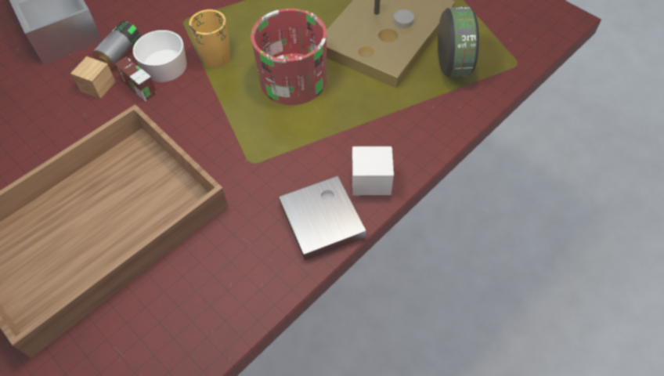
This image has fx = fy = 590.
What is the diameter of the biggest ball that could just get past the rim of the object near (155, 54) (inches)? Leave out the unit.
2.4
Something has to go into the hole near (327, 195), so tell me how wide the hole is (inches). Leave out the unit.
0.6
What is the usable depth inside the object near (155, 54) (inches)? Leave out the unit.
1.2
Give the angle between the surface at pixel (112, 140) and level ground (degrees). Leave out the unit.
90
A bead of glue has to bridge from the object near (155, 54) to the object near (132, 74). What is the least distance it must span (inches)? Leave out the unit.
0.2
